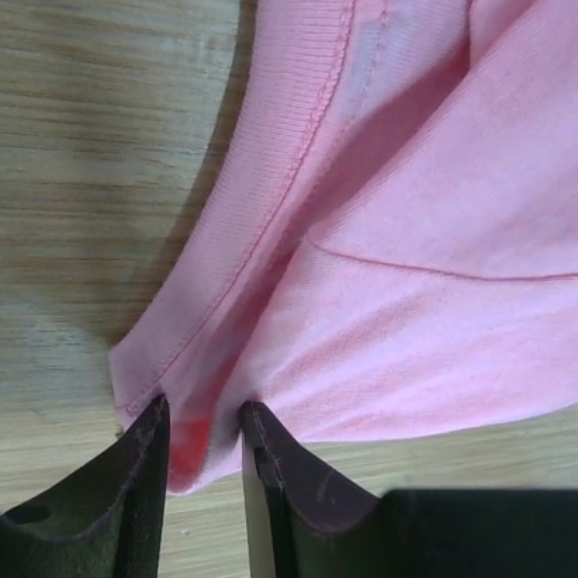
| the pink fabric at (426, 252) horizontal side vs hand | right |
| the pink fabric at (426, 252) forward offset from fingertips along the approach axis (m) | 0.014 |
